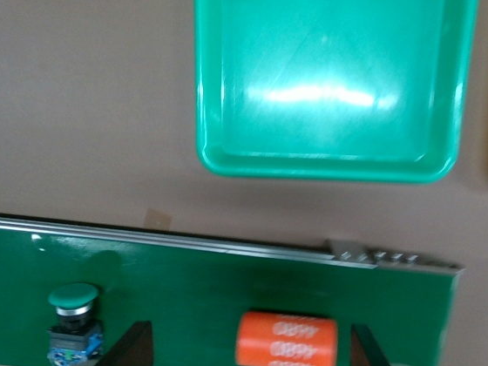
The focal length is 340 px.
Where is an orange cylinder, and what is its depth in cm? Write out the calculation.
Position in the image: (283, 342)
Edges: (237, 337), (337, 348)
Size in the image = √((337 − 237)² + (348 − 337)²) = 101 px
Physical size ≈ 8.6 cm
Depth = focal length × physical size / size in the image = 340 × 8.6 / 101 = 29.0 cm
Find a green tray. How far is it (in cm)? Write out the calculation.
Position in the image: (318, 88)
Edges: (197, 90), (465, 90)
Size in the image = 465 − 197 = 268 px
Physical size ≈ 25.1 cm
Depth = focal length × physical size / size in the image = 340 × 25.1 / 268 = 31.8 cm
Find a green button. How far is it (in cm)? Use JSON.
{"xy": [71, 295], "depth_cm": 31.1}
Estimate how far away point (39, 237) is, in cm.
31.3
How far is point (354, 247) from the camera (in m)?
0.343
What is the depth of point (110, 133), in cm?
36.1
